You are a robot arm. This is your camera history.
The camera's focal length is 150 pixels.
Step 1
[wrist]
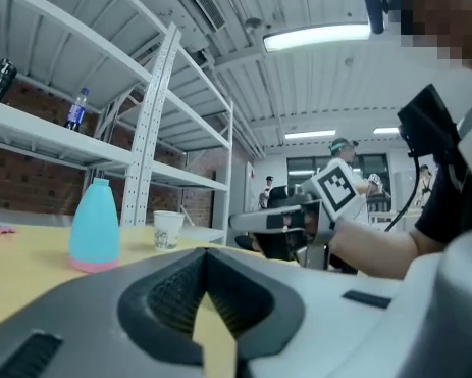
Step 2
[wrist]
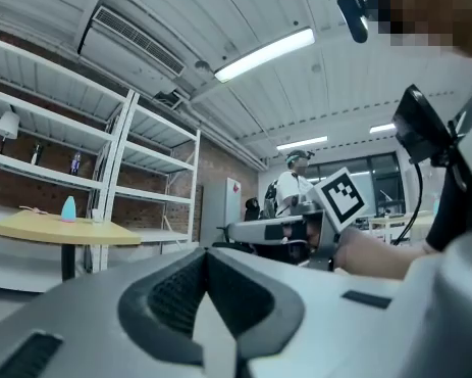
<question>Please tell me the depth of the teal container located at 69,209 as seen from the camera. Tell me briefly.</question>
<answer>Its depth is about 0.53 m.</answer>
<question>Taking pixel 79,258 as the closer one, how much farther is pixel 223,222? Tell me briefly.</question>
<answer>Around 1.45 m, I think.</answer>
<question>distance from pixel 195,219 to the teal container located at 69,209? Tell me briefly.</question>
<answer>They're about 2.23 m apart.</answer>
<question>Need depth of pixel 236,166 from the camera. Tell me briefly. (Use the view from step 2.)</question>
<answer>Approximately 4.18 m.</answer>
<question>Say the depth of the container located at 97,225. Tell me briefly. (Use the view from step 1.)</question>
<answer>It's 0.17 m away.</answer>
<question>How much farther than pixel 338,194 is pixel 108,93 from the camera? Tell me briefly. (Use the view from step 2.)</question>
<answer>About 0.73 m.</answer>
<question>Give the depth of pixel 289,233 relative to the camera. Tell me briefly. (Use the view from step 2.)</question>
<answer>The camera is 0.20 m from pixel 289,233.</answer>
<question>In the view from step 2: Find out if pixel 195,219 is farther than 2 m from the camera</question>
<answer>Yes.</answer>
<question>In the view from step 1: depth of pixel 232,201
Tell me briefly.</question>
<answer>It's roughly 2.34 m from the lens.</answer>
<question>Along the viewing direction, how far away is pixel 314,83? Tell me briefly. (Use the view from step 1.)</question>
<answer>I'd estimate 2.24 m.</answer>
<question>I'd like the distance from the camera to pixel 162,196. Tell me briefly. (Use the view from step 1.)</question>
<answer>1.50 m or so.</answer>
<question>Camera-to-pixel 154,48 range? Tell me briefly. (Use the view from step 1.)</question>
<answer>Pixel 154,48 sits about 1.12 m away.</answer>
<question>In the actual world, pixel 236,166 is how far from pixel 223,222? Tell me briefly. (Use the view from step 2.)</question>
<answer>Around 2.03 m, point to point.</answer>
